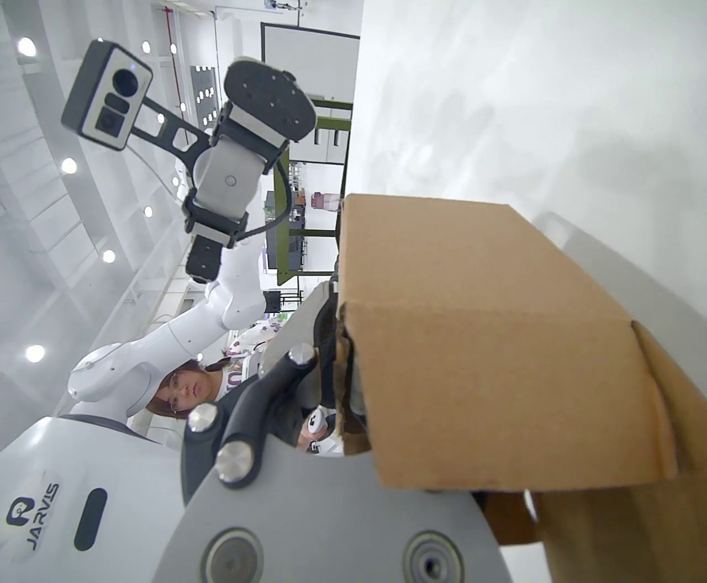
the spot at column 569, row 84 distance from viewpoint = 116 millimetres.
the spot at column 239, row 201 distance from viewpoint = 211 millimetres.
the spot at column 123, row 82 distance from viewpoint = 164 millimetres.
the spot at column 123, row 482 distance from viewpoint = 327 millimetres.
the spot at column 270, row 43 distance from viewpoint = 1219 millimetres.
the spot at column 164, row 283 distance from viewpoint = 5586 millimetres.
